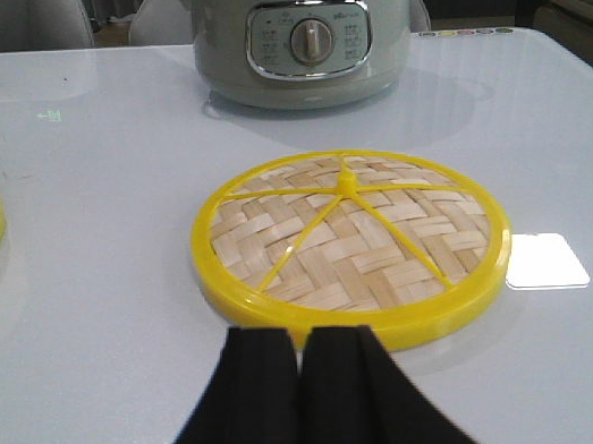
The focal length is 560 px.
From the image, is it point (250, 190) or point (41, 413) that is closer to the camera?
point (41, 413)

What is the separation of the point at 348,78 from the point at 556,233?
0.255 metres

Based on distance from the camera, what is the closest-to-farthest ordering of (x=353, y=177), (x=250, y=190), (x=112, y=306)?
(x=112, y=306) < (x=353, y=177) < (x=250, y=190)

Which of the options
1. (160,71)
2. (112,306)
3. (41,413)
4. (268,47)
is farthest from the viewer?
(160,71)

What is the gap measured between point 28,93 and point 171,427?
551mm

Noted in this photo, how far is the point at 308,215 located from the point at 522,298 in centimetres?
14.5

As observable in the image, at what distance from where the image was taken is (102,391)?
0.306 m

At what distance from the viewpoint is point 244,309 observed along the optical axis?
1.083ft

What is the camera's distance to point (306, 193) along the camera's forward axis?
396mm

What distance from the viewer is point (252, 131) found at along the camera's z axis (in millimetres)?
574

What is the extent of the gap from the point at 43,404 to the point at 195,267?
0.117 m

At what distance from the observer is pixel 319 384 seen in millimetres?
94

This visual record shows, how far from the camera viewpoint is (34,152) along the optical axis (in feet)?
1.819

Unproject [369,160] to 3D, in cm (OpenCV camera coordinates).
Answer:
(6.0, -5.1, 45.8)

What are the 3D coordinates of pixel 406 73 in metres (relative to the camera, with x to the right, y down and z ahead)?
(0.137, -0.186, 0.697)

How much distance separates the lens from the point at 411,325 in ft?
1.024

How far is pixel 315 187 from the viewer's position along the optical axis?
1.313ft

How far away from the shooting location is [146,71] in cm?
74.0

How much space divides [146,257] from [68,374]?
4.24 inches

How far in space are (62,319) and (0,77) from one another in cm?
52.4

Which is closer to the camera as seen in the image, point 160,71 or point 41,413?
point 41,413

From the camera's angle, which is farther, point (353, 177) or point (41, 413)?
point (353, 177)

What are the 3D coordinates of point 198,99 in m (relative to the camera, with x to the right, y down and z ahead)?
(-0.114, -0.144, 0.653)
